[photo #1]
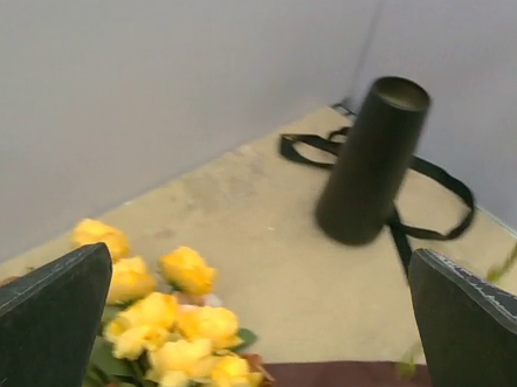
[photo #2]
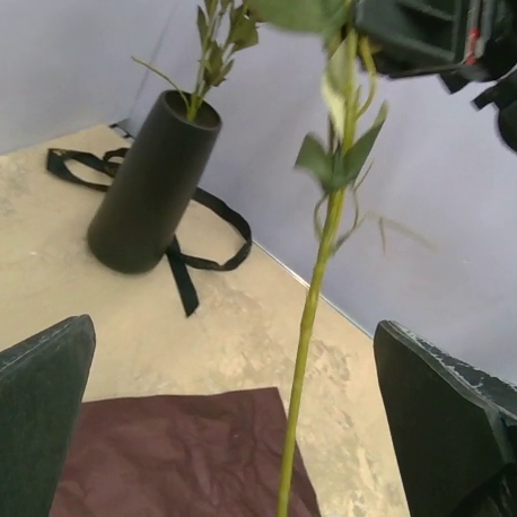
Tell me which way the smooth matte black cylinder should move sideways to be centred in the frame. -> right
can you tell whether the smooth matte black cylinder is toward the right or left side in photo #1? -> right
